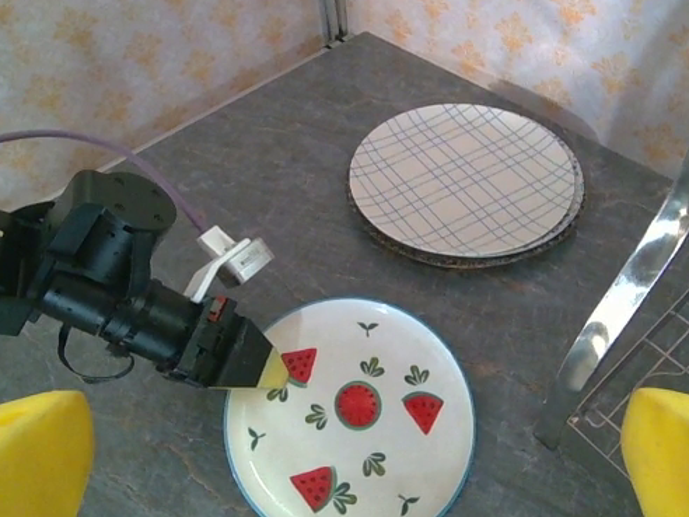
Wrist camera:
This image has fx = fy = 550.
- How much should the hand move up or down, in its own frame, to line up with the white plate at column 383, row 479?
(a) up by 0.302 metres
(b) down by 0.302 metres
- b
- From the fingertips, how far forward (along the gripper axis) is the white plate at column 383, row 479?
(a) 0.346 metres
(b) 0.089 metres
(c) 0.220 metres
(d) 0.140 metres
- c
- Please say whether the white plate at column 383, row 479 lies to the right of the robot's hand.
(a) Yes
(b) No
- a
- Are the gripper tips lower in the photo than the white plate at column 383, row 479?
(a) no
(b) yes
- a
